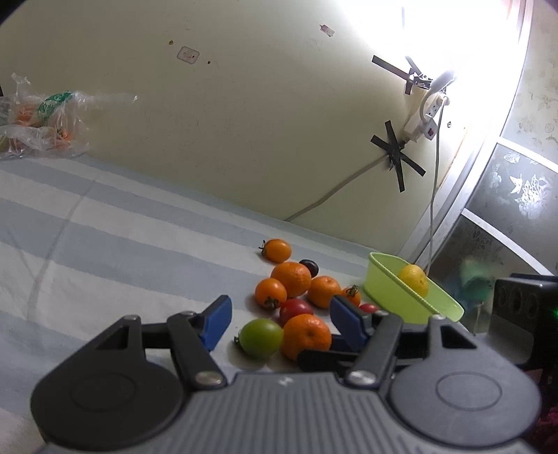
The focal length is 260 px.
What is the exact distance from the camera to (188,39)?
1.012 feet

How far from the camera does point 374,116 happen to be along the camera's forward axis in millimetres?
508

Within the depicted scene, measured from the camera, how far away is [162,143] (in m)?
0.39

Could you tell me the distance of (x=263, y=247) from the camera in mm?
326

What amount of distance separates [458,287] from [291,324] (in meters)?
0.69

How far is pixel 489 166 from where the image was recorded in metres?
0.60

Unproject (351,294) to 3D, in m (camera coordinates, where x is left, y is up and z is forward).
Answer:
(-0.072, -0.061, 0.276)

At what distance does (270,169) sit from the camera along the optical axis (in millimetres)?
491

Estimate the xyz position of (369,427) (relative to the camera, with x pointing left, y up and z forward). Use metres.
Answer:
(-0.017, -0.038, 0.040)

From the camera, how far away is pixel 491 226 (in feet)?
1.91

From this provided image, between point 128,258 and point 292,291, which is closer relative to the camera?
point 128,258

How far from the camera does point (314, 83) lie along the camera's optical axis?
1.402ft

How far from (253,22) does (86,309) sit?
467 mm

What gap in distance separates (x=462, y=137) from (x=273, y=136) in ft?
2.08

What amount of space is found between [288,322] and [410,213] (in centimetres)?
65.9

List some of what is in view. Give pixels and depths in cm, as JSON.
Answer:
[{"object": "yellow lemon", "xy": [414, 279], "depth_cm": 38.9}]

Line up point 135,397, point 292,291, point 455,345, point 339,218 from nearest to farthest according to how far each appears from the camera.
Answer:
point 135,397 < point 455,345 < point 292,291 < point 339,218

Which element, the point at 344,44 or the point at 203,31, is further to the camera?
the point at 344,44
